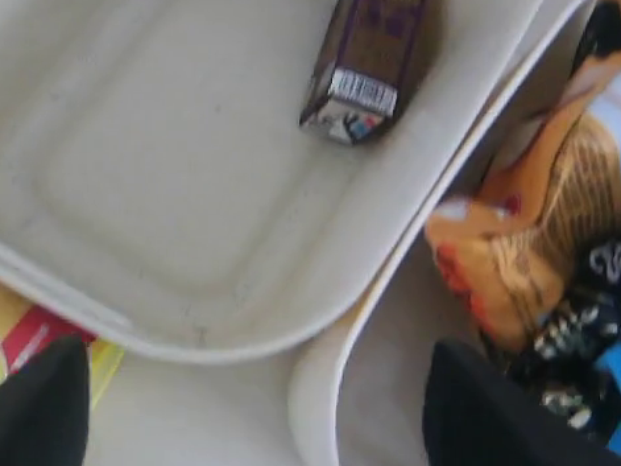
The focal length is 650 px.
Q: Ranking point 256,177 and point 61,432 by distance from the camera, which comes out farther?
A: Point 256,177.
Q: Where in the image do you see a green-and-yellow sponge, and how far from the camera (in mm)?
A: Not in this picture.
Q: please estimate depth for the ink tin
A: No ink tin in this image.
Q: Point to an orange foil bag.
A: 562,225
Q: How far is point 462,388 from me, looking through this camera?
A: 108 mm.
